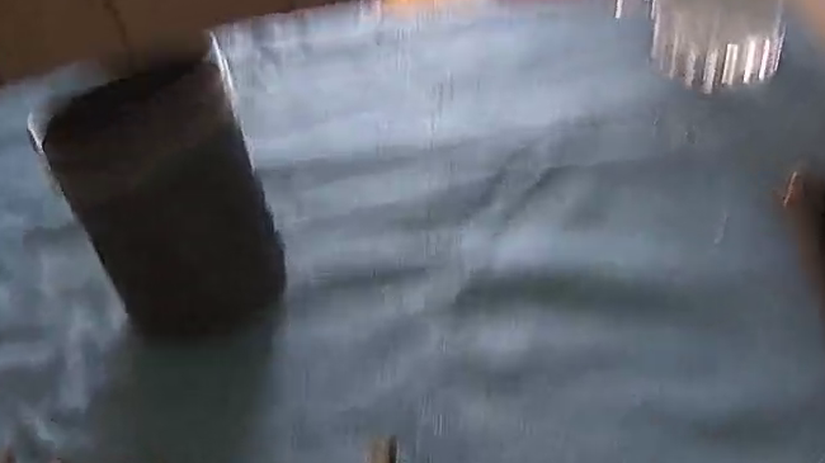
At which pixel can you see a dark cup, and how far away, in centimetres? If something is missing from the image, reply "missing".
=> (166,213), 28.9 cm
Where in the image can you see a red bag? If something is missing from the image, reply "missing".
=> missing
